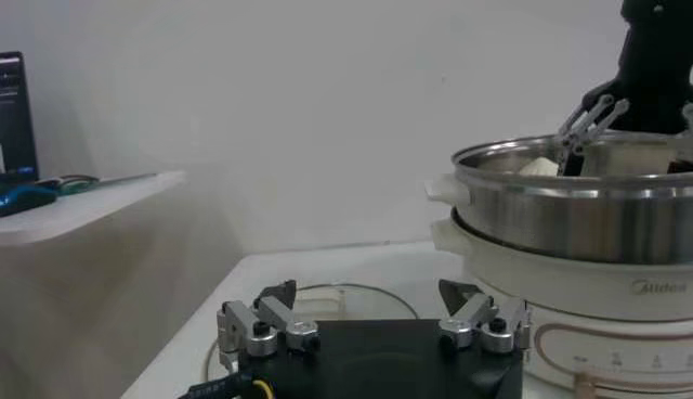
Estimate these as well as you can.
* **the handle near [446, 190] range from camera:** 39.3 cm
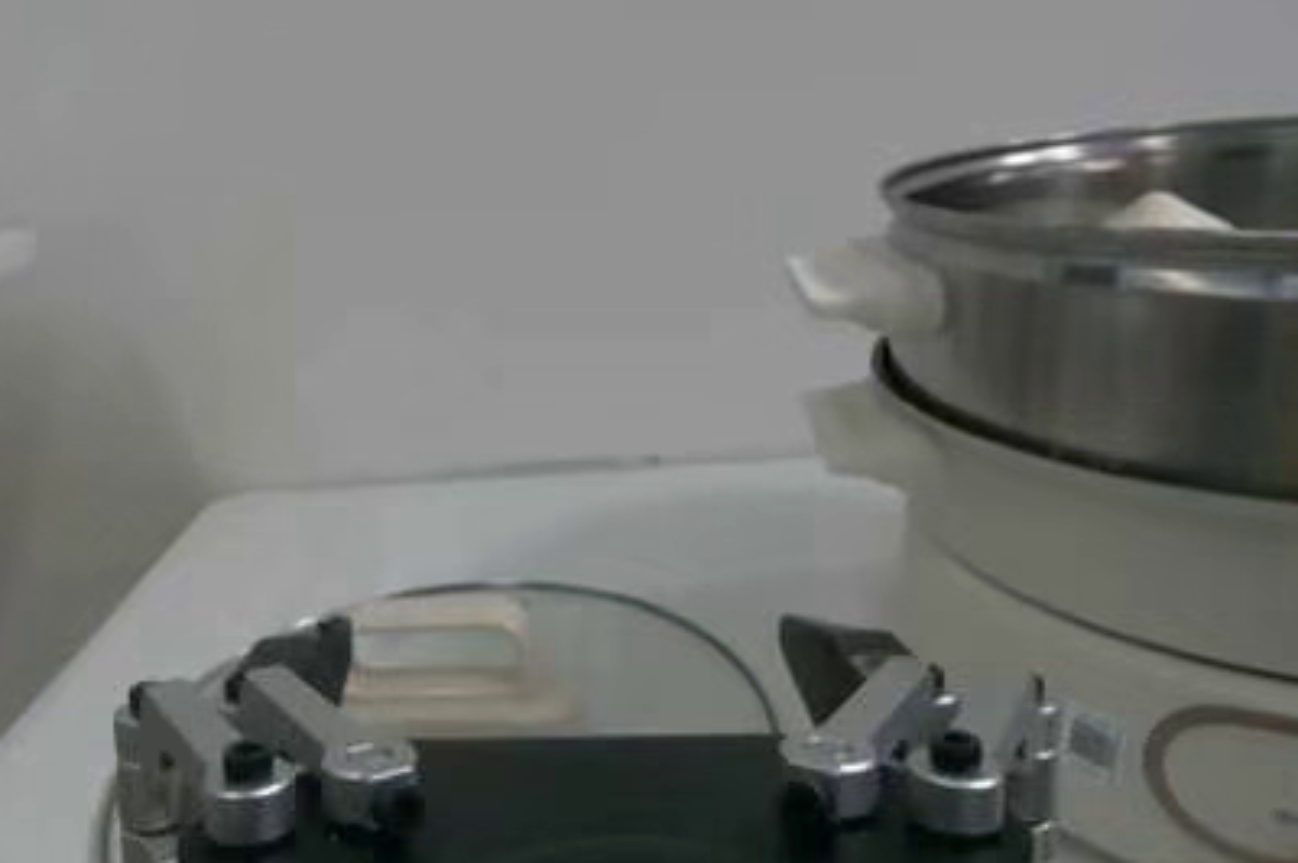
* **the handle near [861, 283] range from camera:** 37.4 cm
